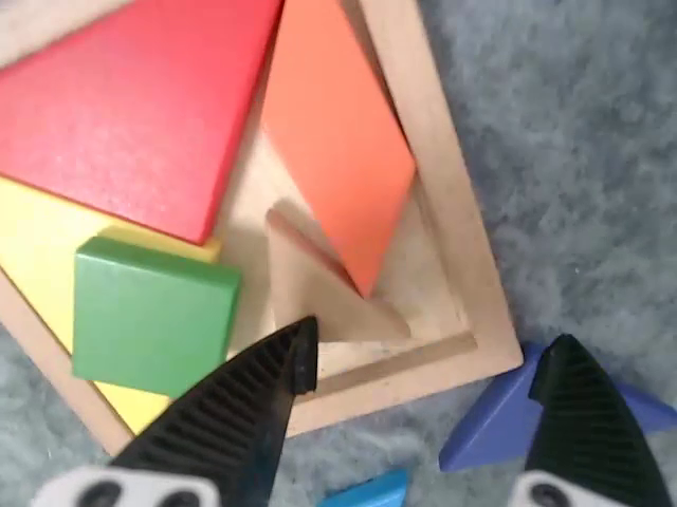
camera distance the spot at (528,419) minus the tray at pixel (439,202) (inches) = 0.8
camera depth of the spot at (290,172) (inches) = 4.1
the spot at (55,75) distance from viewpoint (inches) = 3.8
the spot at (650,334) camera range (inches) = 4.8
the spot at (89,137) depth (from camera) (inches) = 4.0
d(the tray at pixel (439,202), the spot at (99,156)) (inches) = 2.9
